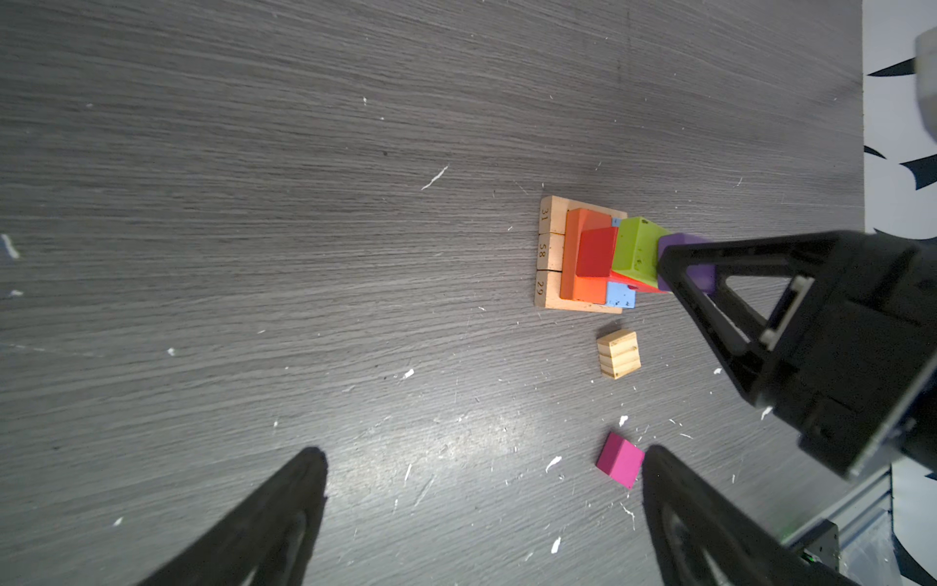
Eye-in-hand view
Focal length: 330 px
Operator: Would you need to subtract from the magenta cube at pixel 622,456's x-coordinate to reach the centre's x?
A) yes
B) no
Robot: A) yes
Operator: Which side should I shove the green block at pixel 639,233 from, right or left, so it slides out of the frame across the closer side edge?
A) right
B) left
Robot: B) left
